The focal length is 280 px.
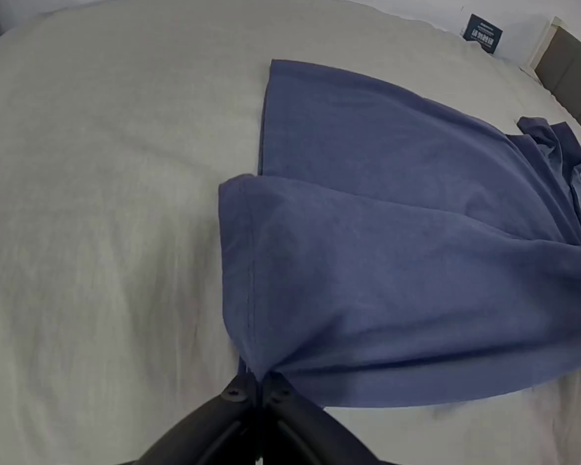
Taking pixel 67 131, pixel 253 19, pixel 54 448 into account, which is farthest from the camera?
pixel 253 19

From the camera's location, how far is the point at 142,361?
138 mm

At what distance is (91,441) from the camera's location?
106 mm

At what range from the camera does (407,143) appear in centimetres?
25.0

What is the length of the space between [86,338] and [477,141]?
413 mm

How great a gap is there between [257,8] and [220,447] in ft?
2.225

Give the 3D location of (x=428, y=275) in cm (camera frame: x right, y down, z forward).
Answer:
(9.5, 2.8, 17.9)

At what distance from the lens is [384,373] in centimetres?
14.7

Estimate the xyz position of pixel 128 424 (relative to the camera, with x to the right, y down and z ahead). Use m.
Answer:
(-0.091, 0.110, 0.117)

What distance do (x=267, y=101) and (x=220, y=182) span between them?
114 mm

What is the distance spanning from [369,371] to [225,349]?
8.5 centimetres

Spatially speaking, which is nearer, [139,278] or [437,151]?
[139,278]

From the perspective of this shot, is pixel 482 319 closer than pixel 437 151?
Yes

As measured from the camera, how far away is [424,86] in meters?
0.368

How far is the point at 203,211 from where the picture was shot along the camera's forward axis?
19.3 centimetres

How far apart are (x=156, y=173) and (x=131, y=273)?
8.5cm

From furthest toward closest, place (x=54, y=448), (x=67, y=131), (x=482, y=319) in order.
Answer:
(x=67, y=131)
(x=482, y=319)
(x=54, y=448)

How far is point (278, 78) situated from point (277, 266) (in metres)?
0.234

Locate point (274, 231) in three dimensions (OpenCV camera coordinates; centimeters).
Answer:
(-0.9, 0.0, 16.4)

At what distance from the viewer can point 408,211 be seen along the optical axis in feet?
0.659

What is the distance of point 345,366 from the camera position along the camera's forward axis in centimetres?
14.0

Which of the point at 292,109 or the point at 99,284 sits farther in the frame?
the point at 292,109

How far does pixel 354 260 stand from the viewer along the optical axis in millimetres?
167
